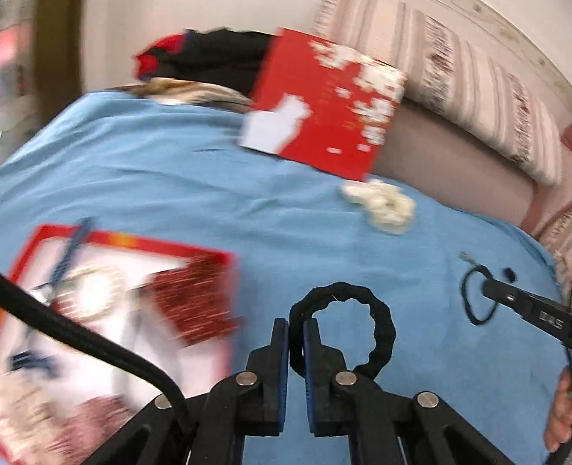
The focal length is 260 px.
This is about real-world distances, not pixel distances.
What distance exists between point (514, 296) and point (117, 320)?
0.34 meters

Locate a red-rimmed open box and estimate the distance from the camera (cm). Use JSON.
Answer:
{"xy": [97, 310], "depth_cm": 19.6}

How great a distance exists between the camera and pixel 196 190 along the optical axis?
347 millimetres

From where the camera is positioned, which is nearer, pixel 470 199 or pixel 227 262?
pixel 227 262

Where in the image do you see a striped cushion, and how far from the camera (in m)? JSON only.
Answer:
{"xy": [470, 79], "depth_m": 0.399}

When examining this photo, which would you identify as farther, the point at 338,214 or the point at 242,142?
the point at 242,142

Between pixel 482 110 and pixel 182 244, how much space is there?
2.000 ft

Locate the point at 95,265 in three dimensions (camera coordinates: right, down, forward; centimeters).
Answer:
(-20.3, 3.0, 22.5)

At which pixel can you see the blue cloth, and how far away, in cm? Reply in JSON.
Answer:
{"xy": [170, 186], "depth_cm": 34.0}

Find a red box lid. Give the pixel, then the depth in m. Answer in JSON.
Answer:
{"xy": [329, 100], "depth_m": 0.405}

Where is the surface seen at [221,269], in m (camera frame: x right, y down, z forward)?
(-0.060, 0.034, 0.237)

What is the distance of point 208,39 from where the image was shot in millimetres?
541

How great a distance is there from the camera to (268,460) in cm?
15.2

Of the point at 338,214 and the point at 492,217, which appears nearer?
the point at 338,214

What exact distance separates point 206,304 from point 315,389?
0.14 meters

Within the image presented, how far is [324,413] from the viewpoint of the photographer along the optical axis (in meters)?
0.06

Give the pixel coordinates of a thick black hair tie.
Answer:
(378,314)

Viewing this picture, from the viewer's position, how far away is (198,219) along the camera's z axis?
0.31m

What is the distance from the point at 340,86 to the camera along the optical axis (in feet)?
1.29

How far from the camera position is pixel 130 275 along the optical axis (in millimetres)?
232

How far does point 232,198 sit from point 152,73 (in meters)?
0.52

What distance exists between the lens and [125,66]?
720 mm
